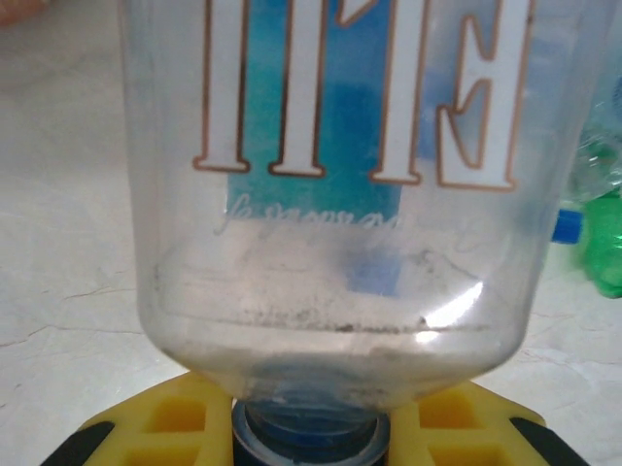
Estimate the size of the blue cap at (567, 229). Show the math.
Actual span ~ 2.1 cm
Endpoints: (565, 244), (571, 211)
Span in pixels = sqrt((571 - 565)**2 + (244 - 211)**2) = 34 px
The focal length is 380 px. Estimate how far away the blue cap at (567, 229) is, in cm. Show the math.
Distance from the camera = focal length * actual span / span in pixels = 380 * 2.1 / 34 = 23.5 cm
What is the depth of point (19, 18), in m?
0.180
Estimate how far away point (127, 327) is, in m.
0.203
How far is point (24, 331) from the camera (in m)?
0.191
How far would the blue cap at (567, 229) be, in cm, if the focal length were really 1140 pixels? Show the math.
Distance from the camera = focal length * actual span / span in pixels = 1140 * 2.1 / 34 = 70.4 cm
